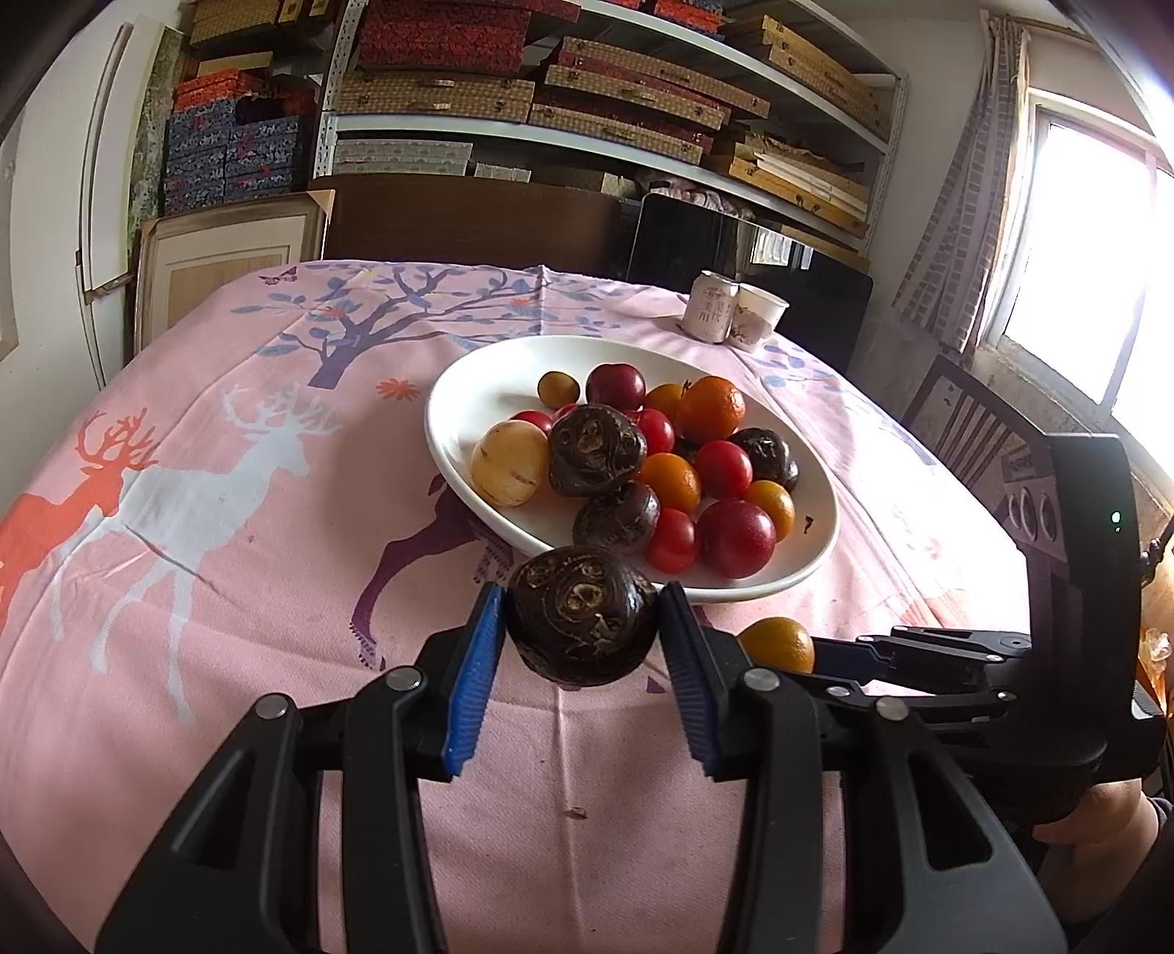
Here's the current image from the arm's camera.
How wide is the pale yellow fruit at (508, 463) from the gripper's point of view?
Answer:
about 3.6 centimeters
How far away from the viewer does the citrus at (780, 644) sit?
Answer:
about 15.2 centimeters
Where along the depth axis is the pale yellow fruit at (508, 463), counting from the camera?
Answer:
about 19.8 centimeters
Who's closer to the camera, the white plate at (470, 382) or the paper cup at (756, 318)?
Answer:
the white plate
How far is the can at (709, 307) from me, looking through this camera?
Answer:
about 54.8 centimeters
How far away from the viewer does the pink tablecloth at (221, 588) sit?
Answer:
about 14.8 centimeters
